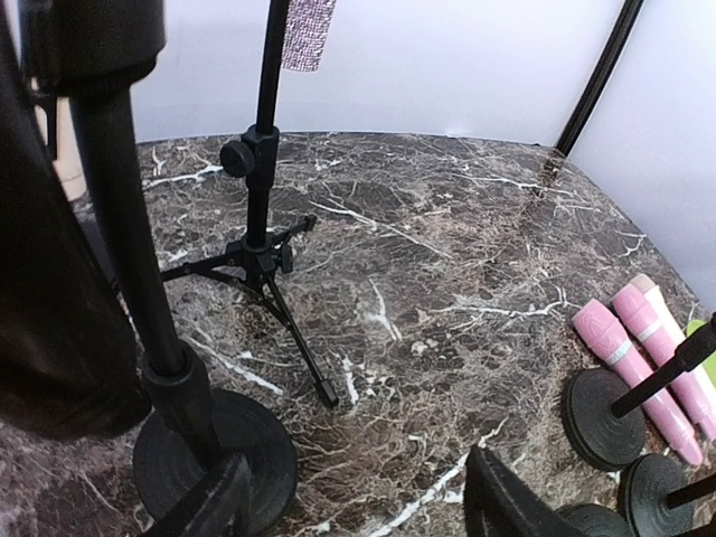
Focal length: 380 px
Depth estimate for the pole at 125,235, please. Report lengths in inches.
2.8

Checking: how far is the surface at 627,93 from my camera right now (inches)?
25.0

Now find how far the surface at 627,93 is from the pole at 125,235. Report lengths in inches.
37.6

How far does the camera sit from the surface at 424,266 (inches)?
15.5

Give me the depth of the surface at 378,423. Report lengths in inches.
10.5

Length of the straight line joining the surface at 574,180 and the surface at 529,376 (inches)?
20.9

